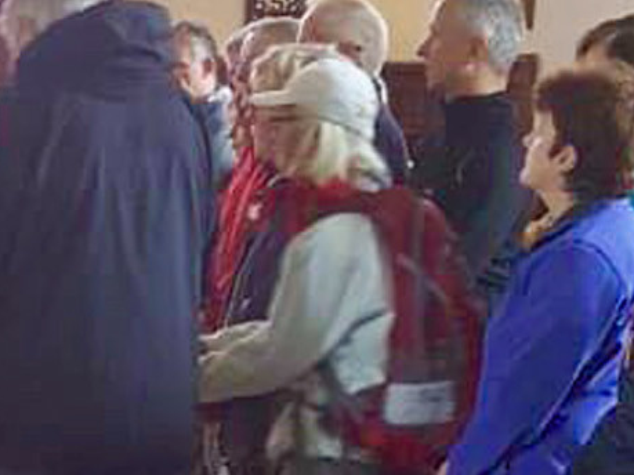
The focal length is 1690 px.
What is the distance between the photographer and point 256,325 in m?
2.78

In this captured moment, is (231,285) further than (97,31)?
Yes

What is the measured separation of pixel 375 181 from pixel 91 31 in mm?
568

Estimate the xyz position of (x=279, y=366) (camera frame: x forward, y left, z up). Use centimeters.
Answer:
(272, 6, -21)

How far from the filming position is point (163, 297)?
2558mm

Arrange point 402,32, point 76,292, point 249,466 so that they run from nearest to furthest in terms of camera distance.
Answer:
point 76,292, point 249,466, point 402,32

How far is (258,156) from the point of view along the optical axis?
319cm

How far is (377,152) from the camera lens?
2.97 meters

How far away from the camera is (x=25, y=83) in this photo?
248 centimetres

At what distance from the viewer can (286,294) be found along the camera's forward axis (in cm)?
271

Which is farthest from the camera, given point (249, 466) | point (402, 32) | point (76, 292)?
point (402, 32)

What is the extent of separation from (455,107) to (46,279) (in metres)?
1.14

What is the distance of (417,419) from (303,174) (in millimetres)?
456

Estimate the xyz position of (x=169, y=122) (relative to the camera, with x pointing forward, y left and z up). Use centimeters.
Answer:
(257, 22, 17)

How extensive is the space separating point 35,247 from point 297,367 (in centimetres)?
50

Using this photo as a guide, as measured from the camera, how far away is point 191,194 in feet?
8.58

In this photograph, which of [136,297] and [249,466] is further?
[249,466]

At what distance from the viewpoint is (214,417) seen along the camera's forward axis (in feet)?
9.73

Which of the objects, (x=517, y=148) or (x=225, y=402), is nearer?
(x=225, y=402)

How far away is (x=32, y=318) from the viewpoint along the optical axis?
247 cm

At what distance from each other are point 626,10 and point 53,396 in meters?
5.27

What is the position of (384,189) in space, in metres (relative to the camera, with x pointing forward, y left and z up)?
(2.80, -0.11, 0.08)

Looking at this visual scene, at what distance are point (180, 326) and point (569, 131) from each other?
644 millimetres
